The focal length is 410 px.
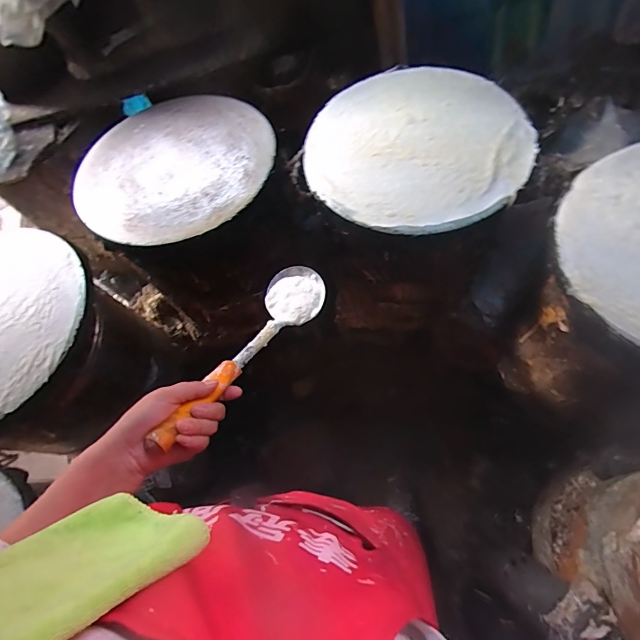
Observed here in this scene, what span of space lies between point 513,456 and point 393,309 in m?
0.609

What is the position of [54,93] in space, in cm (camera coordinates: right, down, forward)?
(-54.8, -46.7, 83.8)

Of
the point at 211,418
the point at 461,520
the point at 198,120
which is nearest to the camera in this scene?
the point at 211,418

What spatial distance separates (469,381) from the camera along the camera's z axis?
4.016ft

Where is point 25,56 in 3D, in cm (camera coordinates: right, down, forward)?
(-56.4, -50.5, 77.6)

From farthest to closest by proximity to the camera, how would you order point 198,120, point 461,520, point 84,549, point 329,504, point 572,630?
1. point 461,520
2. point 198,120
3. point 572,630
4. point 329,504
5. point 84,549

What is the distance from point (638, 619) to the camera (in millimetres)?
542

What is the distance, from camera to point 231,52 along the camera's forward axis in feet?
2.800

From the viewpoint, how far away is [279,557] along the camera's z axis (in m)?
0.309

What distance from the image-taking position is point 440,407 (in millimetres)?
1267

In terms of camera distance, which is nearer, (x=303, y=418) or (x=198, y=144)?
(x=198, y=144)

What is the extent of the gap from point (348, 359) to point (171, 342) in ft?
1.854

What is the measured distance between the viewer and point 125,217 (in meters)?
0.696

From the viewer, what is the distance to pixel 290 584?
10.88 inches

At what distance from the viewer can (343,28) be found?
2.982ft

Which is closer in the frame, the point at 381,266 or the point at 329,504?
the point at 329,504

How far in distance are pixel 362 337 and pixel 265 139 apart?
723 millimetres

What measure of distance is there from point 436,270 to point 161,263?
50.0 centimetres

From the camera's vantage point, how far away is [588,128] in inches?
34.35

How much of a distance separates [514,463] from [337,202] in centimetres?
93.3

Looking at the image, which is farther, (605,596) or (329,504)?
(605,596)

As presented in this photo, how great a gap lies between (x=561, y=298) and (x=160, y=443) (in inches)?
22.83

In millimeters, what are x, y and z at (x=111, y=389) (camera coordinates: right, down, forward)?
(-396, 132, 770)
